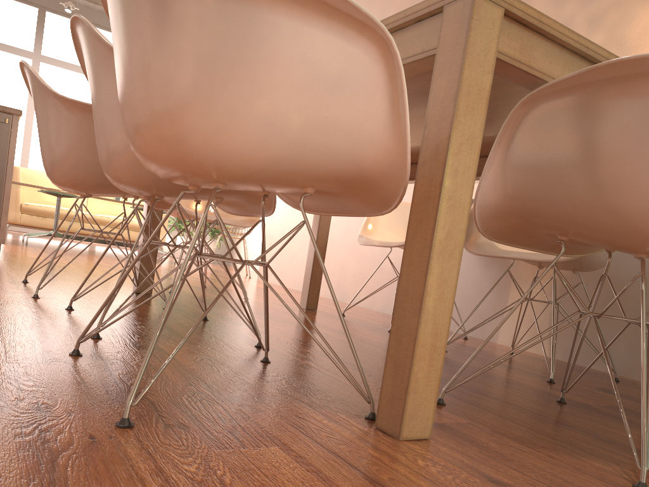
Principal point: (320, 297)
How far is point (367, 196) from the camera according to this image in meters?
1.13

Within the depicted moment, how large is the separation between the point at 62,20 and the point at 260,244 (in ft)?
14.1

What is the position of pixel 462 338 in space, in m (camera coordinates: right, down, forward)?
(0.75, 0.22, 2.94)

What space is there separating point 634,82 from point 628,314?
1.68 meters

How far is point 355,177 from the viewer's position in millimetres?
1073

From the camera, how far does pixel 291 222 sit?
5080 millimetres

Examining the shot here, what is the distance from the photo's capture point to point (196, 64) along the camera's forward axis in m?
0.89

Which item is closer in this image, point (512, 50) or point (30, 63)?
point (512, 50)

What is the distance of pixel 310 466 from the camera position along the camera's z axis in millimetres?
813

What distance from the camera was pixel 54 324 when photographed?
1.59m

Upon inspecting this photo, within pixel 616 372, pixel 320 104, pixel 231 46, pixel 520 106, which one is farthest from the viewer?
pixel 616 372

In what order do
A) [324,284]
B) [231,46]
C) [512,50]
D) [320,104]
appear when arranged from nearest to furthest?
[231,46] < [320,104] < [512,50] < [324,284]

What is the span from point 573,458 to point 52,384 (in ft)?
3.21

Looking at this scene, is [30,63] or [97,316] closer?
[97,316]

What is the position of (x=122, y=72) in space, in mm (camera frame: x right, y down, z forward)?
(-355, -403, 1002)

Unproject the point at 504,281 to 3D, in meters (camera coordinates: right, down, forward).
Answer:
(0.98, -0.09, 2.98)

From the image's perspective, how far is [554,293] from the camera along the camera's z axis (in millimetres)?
2072

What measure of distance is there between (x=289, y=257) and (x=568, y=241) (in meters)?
3.78

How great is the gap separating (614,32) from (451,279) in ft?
7.45

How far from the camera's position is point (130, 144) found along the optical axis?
1072 mm

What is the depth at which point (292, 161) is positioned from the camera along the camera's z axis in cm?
99

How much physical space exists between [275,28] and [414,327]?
54cm

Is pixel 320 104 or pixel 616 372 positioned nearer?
pixel 320 104
